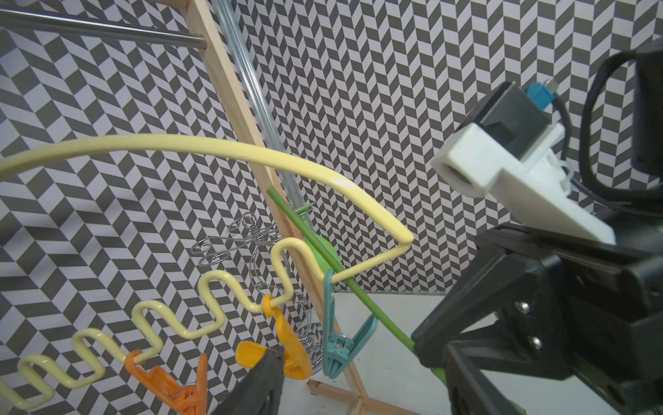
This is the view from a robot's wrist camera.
Tool tip moves 90 mm along its heading. Still short of the yellow clothespin at (x=292, y=355) afterwards?
Answer:
No.
Lateral offset direction of the yellow clothespin at (x=292, y=355) relative to the TCP: left or right? Tell me briefly.
Answer:
Left, I think.
Compute the up-down displacement of the yellow clothespin at (x=292, y=355) from the gripper's pointing axis in the gripper's own frame. Report lengths in millimetres. Tell me briefly.
Answer:
Target offset 55 mm down.
